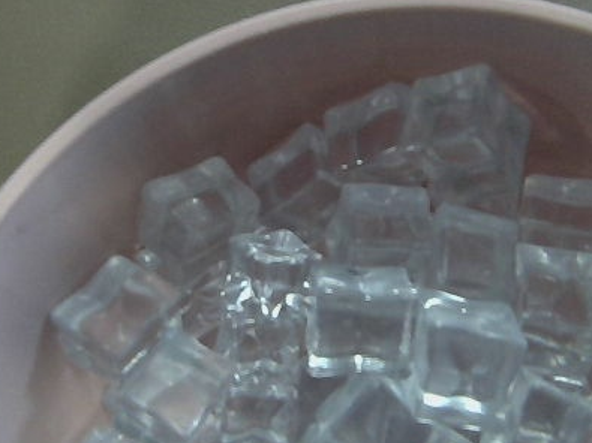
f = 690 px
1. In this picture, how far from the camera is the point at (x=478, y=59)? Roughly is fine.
146 mm
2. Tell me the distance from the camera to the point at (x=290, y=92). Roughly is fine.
157 mm
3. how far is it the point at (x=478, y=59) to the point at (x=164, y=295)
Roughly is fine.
95 mm
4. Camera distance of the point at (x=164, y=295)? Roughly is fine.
177 mm
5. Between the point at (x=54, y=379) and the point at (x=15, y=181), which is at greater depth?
the point at (x=54, y=379)
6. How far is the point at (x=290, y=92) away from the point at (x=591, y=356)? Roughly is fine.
96 mm
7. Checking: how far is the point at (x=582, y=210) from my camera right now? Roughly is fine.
175 mm
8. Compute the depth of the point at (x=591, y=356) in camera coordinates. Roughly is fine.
169 mm
